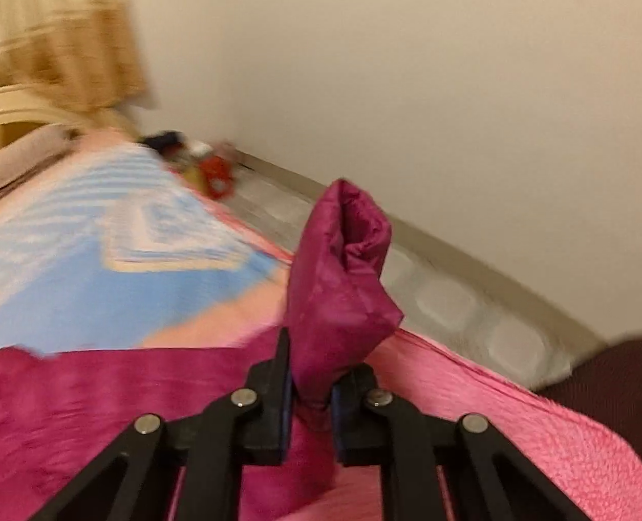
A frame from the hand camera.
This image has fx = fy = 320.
what is distance of point (x=93, y=346) to the camera
Answer: Looks like 0.279 m.
Please tell me the depth of point (x=272, y=446) as seen from the camera.
Answer: Somewhere near 0.065 m.
Point (x=304, y=325) from point (x=414, y=373), distance?
Answer: They're about 0.180 m apart.
Can you tell if point (x=220, y=372) is more than 0.6 m away from the camera? Reply YES or NO.
Answer: NO
Compute the depth of point (x=414, y=373) in camera coordinates.
Answer: 0.233 m from the camera.
